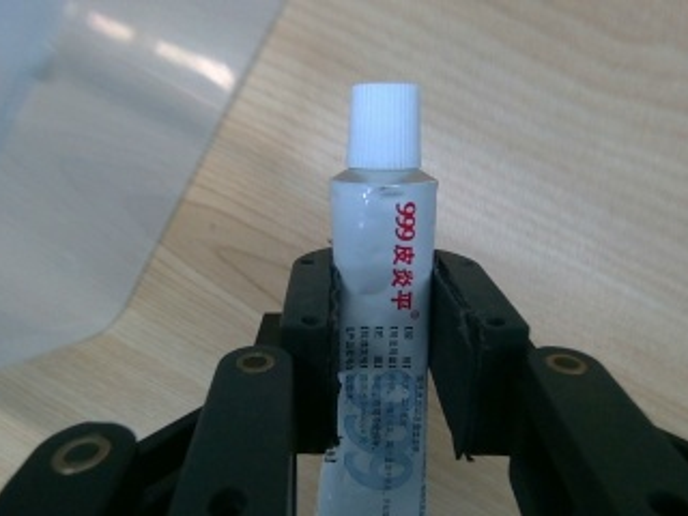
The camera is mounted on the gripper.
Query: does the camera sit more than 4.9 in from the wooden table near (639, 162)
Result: Yep.
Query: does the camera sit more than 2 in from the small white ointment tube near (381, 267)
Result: Yep.
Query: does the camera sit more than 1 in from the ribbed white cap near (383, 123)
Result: Yep.
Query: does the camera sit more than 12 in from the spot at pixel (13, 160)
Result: Nope.
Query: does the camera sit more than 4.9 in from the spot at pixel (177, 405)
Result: Yep.
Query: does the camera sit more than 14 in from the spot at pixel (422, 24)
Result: Nope.
